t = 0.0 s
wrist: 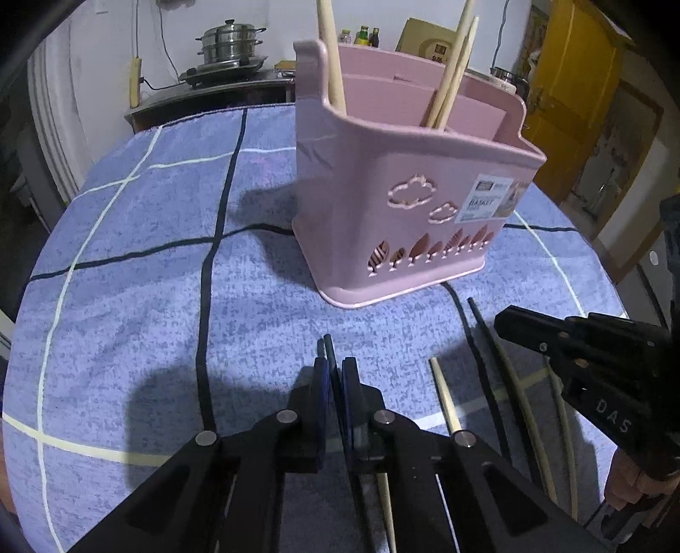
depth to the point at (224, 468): 61 mm
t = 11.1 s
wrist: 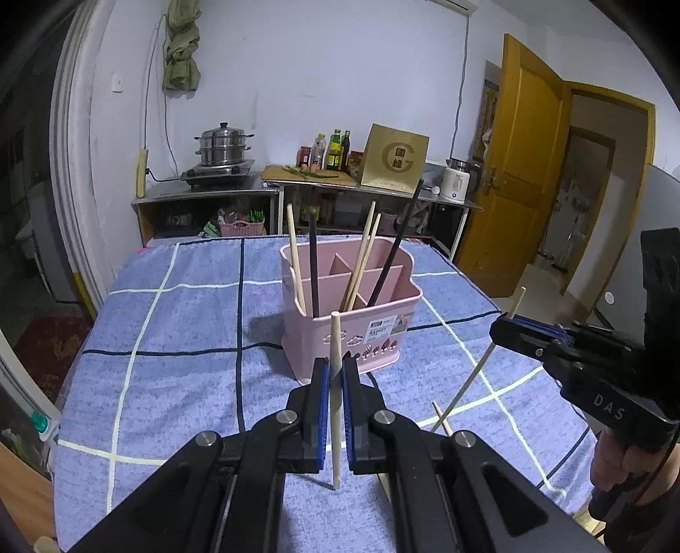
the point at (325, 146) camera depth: 1361 mm
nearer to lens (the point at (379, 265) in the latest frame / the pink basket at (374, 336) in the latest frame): the pink basket at (374, 336) in the latest frame
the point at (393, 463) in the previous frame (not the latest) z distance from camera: 62 mm
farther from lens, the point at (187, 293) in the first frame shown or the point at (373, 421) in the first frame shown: the point at (187, 293) in the first frame shown
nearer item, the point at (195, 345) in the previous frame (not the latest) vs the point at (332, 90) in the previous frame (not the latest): the point at (332, 90) in the previous frame (not the latest)
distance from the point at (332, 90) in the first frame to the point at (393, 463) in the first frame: 135 mm
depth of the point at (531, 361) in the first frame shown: 148 mm
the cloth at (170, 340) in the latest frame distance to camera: 313 mm
